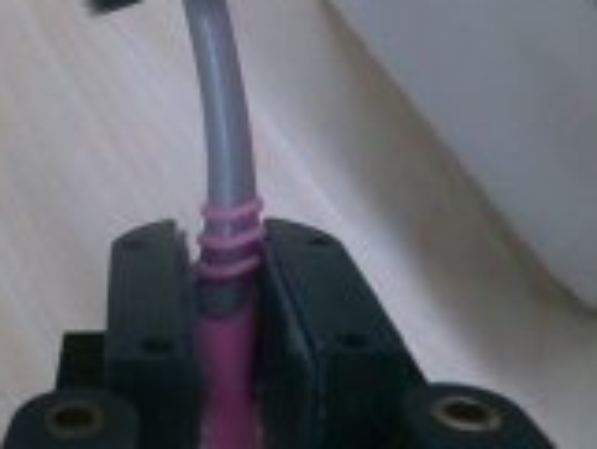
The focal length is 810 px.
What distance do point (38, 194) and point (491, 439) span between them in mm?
189

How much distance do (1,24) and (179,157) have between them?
8.2 centimetres

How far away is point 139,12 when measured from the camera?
254 millimetres

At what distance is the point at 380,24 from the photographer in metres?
0.22

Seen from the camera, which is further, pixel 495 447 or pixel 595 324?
pixel 595 324

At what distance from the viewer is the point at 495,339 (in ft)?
0.69

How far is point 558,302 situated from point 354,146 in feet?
0.22

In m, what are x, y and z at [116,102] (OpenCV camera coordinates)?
(-0.056, -0.038, 0.242)

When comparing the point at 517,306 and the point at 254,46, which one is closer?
the point at 517,306

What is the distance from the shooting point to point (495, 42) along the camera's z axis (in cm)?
17.4

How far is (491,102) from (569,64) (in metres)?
0.04

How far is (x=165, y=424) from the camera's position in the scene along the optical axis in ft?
0.24

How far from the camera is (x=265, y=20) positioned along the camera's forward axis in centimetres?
25.1

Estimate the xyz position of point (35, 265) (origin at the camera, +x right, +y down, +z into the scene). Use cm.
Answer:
(-7.5, 1.2, 22.1)

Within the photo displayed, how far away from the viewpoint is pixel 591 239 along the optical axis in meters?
0.18

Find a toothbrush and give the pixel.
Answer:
(209,109)

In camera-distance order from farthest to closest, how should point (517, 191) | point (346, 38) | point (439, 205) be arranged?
point (346, 38) > point (439, 205) > point (517, 191)

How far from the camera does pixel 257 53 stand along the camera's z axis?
246 mm
